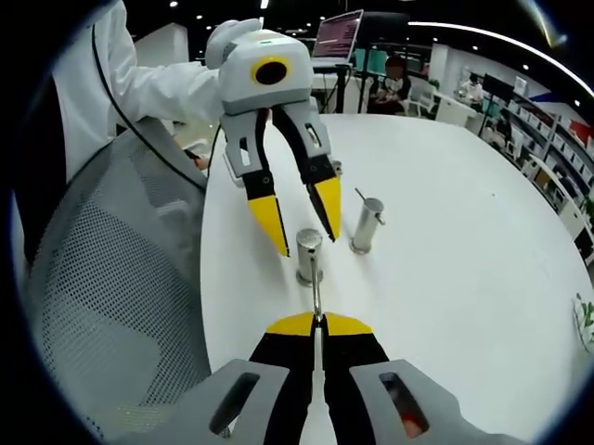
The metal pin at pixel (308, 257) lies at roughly 6.0 inches from the camera.
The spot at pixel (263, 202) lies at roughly 5.6 inches from the camera.
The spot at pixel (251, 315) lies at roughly 6.6 inches from the camera.
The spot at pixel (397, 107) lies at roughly 71.4 inches from the camera.
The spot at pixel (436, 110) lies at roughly 90.8 inches from the camera.
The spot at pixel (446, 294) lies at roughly 6.9 inches from the camera.
